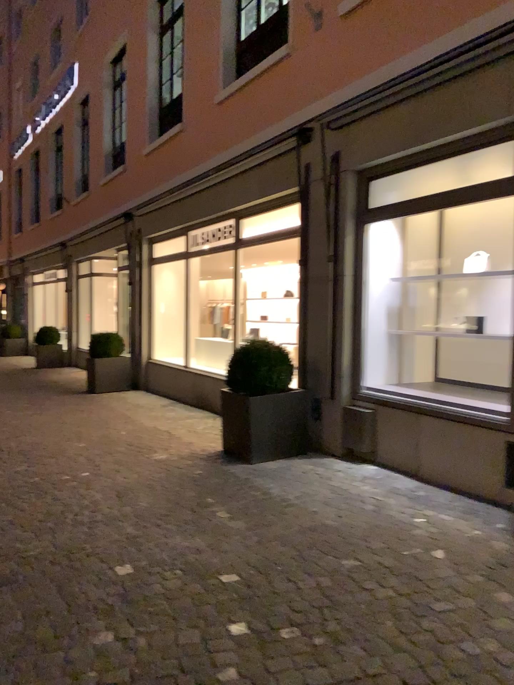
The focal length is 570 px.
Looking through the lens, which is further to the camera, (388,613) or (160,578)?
(160,578)

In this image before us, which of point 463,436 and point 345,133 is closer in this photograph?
point 463,436

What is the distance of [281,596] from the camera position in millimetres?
2607

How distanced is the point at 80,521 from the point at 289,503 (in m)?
1.39

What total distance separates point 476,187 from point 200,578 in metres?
3.08

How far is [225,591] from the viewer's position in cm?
267

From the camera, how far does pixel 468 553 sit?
2998 millimetres

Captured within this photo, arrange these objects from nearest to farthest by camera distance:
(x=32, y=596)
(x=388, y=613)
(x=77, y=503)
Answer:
(x=388, y=613), (x=32, y=596), (x=77, y=503)

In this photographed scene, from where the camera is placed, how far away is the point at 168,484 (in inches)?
173

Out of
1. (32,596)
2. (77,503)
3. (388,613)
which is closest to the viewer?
(388,613)

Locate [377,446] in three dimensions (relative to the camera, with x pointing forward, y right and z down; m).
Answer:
(4.75, 1.02, 0.94)

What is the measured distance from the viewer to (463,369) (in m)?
4.57

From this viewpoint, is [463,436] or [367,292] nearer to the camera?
[463,436]

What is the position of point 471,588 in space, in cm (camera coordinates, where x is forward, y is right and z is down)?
(262, 99, 117)

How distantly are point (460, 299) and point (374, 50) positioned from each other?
6.90ft

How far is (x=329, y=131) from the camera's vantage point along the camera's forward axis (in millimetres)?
4926

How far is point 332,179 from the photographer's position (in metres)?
4.95

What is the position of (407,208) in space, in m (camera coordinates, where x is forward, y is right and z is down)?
(4.43, 1.18, -0.99)

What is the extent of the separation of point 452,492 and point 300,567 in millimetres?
1693

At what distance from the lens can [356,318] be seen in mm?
4965

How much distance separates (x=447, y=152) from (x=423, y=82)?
1.69ft

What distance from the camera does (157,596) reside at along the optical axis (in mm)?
2645

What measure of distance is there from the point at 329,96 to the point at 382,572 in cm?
377
